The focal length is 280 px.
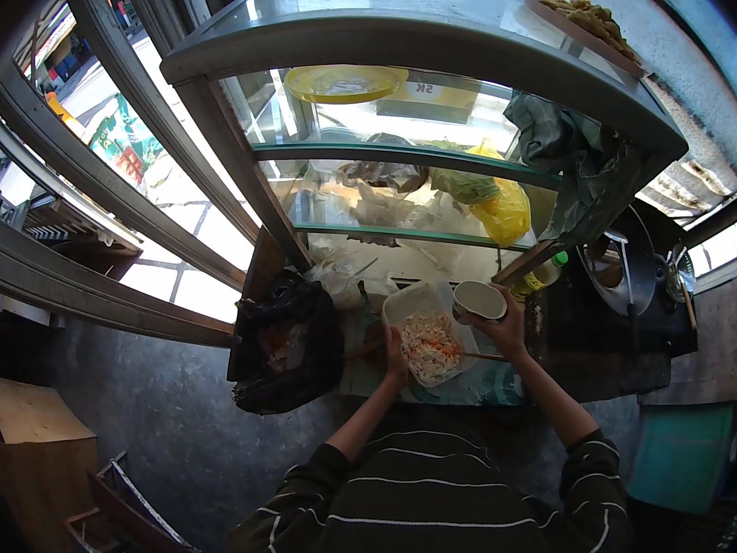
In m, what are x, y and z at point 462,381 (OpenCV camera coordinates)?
(0.222, 0.249, 0.616)

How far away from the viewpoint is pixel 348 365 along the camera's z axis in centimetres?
63.2

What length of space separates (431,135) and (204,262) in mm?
526

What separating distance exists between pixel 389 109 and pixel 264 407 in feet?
2.06

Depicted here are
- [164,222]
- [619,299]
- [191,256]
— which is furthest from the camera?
[619,299]

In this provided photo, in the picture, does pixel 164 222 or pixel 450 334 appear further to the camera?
pixel 450 334

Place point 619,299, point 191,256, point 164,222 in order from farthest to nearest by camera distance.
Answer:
point 619,299, point 191,256, point 164,222

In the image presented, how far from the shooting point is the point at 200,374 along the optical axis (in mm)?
1319

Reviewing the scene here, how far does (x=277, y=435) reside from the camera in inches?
48.62

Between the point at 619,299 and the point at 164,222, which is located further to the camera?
the point at 619,299

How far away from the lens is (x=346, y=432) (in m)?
0.40

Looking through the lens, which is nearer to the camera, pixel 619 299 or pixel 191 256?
pixel 191 256

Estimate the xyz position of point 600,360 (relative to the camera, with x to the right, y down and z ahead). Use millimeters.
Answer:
(654, 234, 576)

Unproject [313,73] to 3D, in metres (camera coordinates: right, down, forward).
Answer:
(-0.093, -0.333, 0.370)

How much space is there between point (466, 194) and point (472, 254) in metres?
0.27

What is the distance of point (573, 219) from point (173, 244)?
54.2 cm

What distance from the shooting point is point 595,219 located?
0.707ft

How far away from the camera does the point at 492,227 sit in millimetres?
441

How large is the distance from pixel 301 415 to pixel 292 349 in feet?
3.12

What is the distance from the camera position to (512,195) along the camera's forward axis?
19.47 inches

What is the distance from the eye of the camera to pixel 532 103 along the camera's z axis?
10.30 inches

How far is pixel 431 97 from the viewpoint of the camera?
0.46m

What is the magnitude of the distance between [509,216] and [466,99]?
0.25m
